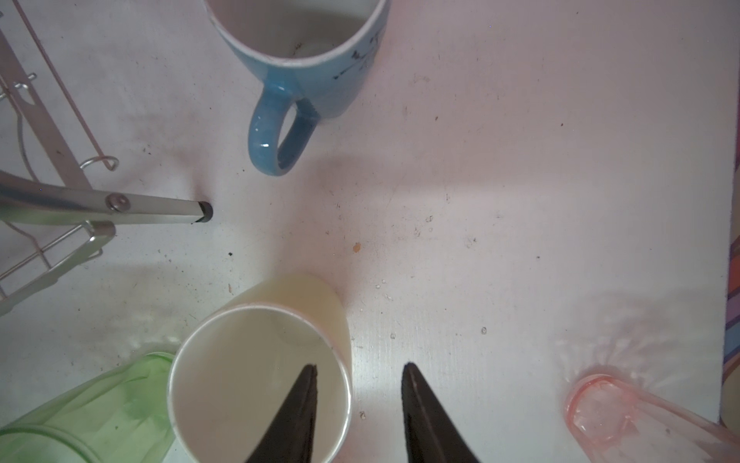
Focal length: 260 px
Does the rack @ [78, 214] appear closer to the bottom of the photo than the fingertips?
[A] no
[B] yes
A
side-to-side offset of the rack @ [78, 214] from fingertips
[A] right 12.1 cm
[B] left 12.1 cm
B
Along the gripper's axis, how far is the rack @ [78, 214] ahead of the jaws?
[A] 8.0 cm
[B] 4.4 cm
B
